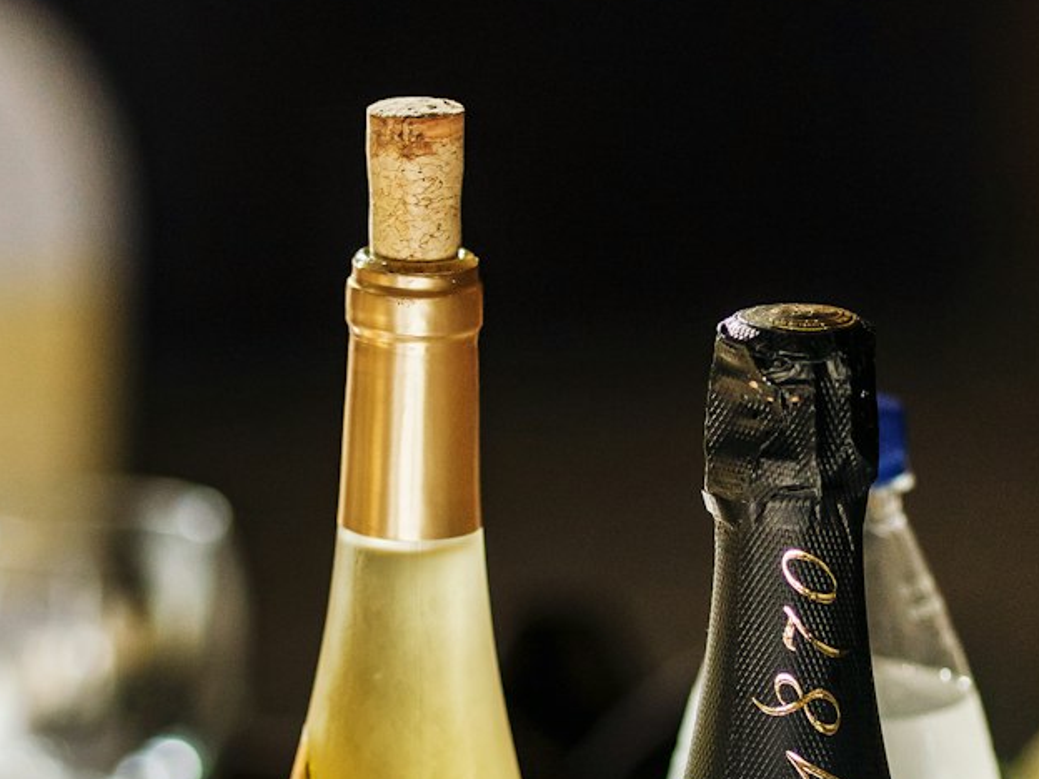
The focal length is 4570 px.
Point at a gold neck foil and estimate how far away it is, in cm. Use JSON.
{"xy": [413, 398], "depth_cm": 97.4}
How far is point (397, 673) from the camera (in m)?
1.025
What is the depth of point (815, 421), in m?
0.933
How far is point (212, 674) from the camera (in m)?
1.614
